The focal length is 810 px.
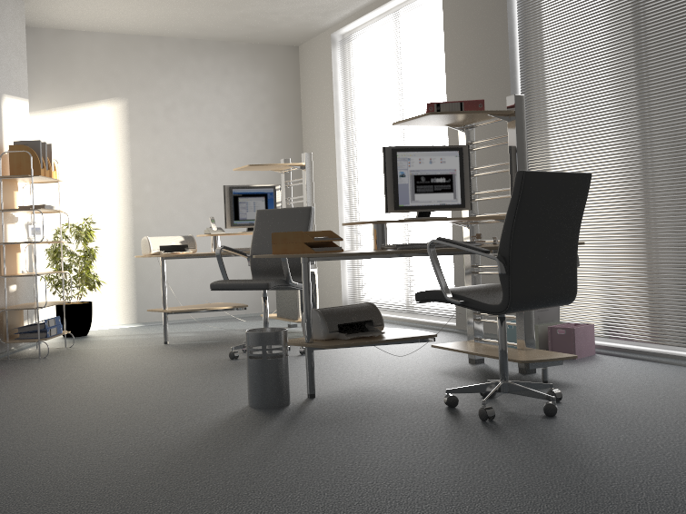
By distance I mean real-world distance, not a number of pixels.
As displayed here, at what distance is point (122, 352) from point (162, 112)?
312 centimetres

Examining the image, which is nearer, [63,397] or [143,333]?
[63,397]

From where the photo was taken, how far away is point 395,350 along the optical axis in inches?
225

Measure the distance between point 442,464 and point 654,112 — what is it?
116 inches

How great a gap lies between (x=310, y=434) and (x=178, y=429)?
1.98ft

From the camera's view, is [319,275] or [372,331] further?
[319,275]

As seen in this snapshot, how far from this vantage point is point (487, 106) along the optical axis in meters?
6.09

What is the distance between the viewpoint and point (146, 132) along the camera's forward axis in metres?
8.22

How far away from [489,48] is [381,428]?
361 cm

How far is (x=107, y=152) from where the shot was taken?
316 inches

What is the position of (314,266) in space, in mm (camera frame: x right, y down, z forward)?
(-247, 83, 7030)

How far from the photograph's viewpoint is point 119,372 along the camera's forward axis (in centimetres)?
515

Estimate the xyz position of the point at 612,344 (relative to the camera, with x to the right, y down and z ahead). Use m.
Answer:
(1.72, 0.56, 5.21)

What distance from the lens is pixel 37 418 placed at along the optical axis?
385 cm

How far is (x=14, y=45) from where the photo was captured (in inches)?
262

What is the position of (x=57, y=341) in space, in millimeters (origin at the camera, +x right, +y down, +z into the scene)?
(-2514, 749, 7039)

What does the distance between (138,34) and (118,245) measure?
218cm

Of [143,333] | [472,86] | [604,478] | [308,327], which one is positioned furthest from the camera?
[143,333]

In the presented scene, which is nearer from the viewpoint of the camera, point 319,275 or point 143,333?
point 143,333

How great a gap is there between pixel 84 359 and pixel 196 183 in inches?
120

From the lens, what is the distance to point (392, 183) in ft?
14.9

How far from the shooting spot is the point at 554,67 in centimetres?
554

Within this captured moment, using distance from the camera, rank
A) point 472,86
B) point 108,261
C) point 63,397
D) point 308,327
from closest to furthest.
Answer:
point 308,327 < point 63,397 < point 472,86 < point 108,261
